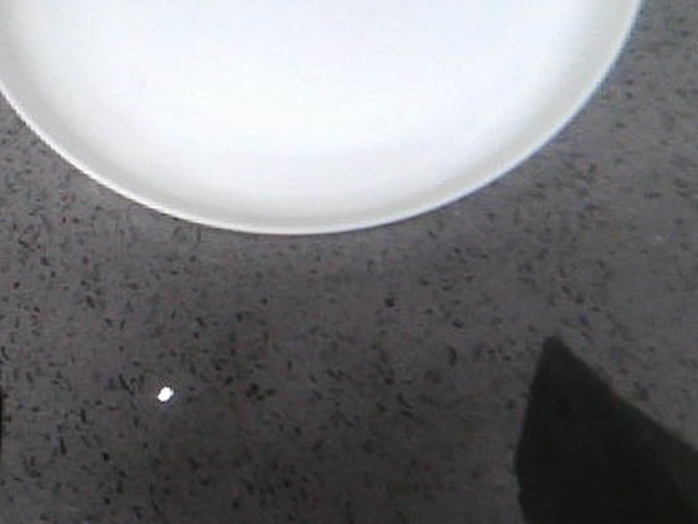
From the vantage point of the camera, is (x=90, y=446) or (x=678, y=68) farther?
(x=678, y=68)

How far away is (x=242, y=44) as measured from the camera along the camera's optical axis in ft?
0.803

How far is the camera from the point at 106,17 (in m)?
0.247

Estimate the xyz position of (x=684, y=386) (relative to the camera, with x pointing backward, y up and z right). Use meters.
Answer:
(-0.224, -0.029, 0.079)

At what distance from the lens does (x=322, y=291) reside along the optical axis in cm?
22.9

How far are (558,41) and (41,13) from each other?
142 mm

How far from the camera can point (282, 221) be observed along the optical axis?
0.711ft

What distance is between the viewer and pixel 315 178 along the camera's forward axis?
0.756 feet

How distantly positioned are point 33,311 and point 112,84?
65 millimetres

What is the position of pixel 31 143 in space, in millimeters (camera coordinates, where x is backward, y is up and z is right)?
(-240, 33, -88)

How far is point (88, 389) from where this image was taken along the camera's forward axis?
22.1 centimetres

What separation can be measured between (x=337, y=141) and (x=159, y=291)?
61mm

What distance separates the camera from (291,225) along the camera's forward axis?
214 millimetres

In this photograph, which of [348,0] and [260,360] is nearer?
[260,360]

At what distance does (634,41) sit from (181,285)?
138 millimetres

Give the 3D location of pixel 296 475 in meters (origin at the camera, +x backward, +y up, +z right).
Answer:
(-0.217, -0.051, -0.013)

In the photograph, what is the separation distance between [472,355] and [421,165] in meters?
0.049

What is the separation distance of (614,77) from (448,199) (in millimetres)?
67

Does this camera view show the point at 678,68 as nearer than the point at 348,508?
No

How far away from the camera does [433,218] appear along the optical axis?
235 mm

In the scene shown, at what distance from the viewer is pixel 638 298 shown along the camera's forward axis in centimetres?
23.0
